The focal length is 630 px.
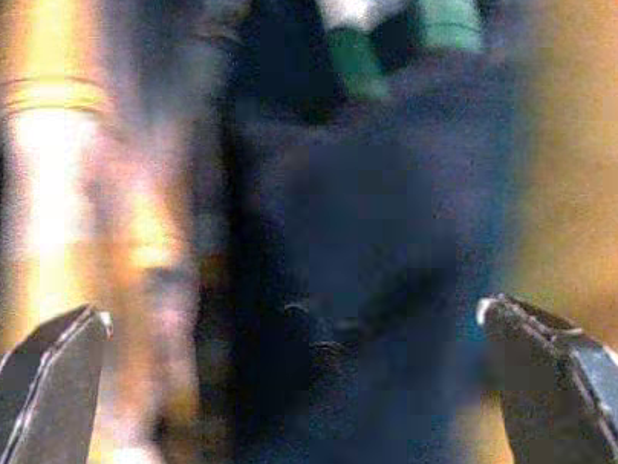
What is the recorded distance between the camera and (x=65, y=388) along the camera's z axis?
0.281 feet

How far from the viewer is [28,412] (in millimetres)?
75

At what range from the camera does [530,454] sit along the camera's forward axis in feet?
0.316

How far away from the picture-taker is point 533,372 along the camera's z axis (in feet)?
0.305

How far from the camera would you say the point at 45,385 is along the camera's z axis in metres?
0.080
